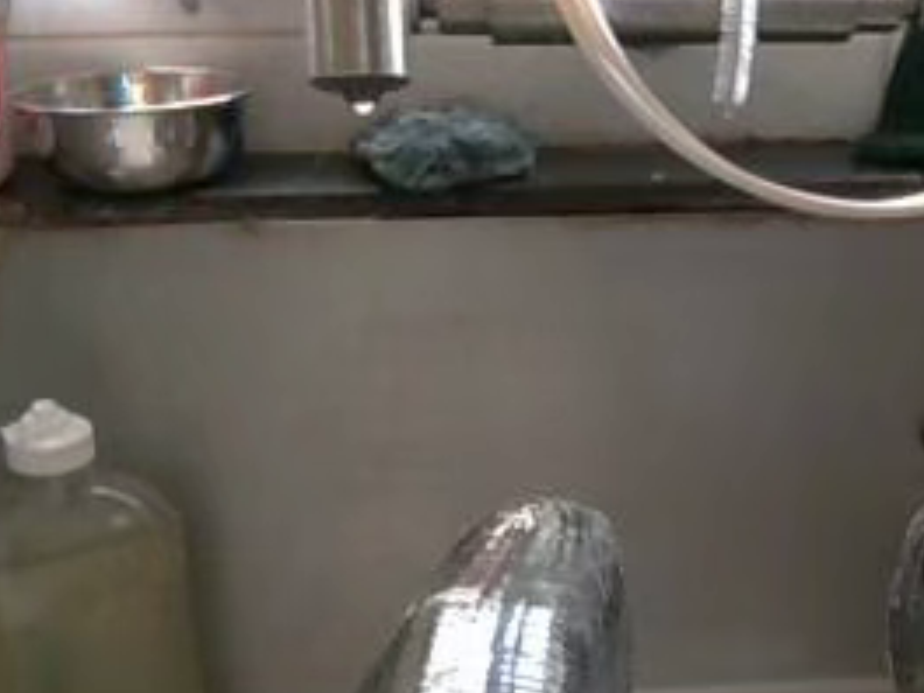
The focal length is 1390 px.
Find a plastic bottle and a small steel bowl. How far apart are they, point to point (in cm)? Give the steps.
Plastic bottle: at (68, 568), depth ≈ 48.9 cm
Small steel bowl: at (120, 131), depth ≈ 49.7 cm
Offset in the image plane ≈ 15.7 cm
Depth offset = 49.7 - 48.9 = 0.8 cm
Straight-line distance = sqrt(offset in the image plane^2 + depth offset^2) = sqrt(15.7^2 + 0.8^2) = 15.7 cm
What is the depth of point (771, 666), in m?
0.605
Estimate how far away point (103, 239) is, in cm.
50.8
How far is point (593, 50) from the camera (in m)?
0.489
